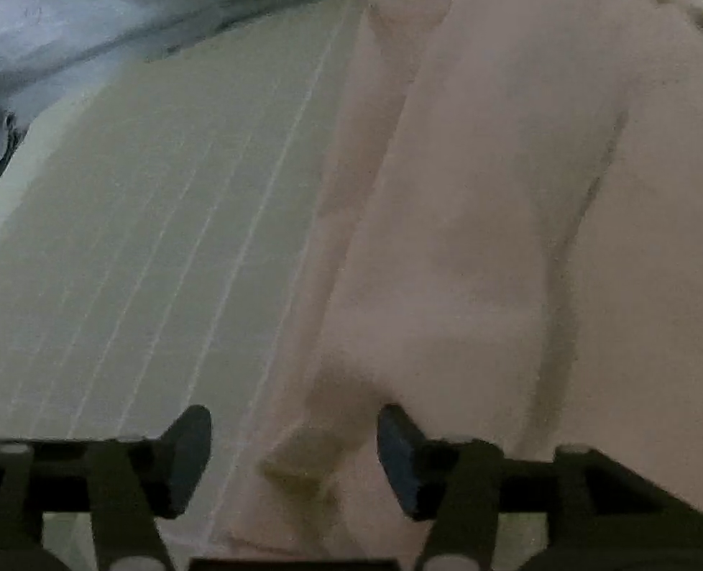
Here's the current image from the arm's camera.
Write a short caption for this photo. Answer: A robot gripper hovers over a creased piece of fabric on a lined work surface.
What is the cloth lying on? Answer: A surface marked with grid lines
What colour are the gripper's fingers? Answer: Black
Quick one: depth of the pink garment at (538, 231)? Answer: 20.5cm
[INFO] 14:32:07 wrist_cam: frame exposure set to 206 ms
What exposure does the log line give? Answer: The log line gives an exposure of 206 ms.
